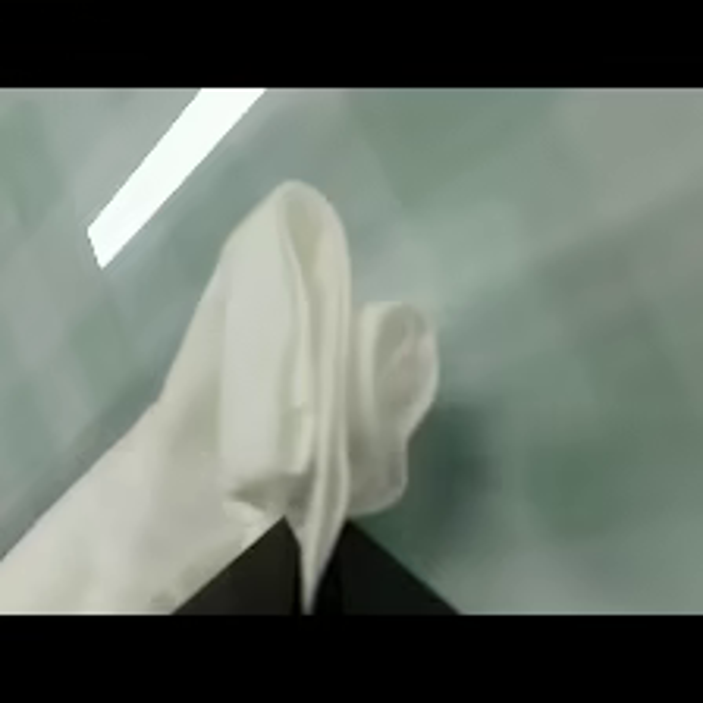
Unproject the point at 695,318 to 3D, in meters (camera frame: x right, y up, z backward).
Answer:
(0.069, 0.013, -0.127)

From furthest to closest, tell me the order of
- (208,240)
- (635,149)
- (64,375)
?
(64,375) > (208,240) > (635,149)

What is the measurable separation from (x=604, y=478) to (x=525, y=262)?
47 mm

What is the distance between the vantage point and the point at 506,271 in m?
0.148

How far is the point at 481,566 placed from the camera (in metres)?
0.169

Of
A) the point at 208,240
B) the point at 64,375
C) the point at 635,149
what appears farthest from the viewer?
the point at 64,375

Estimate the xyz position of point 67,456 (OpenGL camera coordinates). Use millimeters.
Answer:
(-97, -27, -295)

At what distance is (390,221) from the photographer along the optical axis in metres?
0.165

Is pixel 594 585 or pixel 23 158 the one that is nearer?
pixel 594 585

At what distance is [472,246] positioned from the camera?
153 millimetres

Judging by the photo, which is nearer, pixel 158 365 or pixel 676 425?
pixel 676 425

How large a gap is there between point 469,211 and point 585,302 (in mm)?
31

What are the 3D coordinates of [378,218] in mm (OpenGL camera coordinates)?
(17, 40, -167)

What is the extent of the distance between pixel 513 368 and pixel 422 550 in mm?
56

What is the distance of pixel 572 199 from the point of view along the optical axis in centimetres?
13.6

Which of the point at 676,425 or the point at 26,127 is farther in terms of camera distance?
the point at 26,127

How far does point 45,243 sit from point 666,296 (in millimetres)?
222

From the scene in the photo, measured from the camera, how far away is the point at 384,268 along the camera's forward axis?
0.170 metres

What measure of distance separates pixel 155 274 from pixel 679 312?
15.6 centimetres

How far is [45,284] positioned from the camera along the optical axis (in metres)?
0.282

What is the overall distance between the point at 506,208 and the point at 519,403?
0.133ft

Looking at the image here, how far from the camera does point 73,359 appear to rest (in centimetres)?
27.8

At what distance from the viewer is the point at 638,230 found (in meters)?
0.130
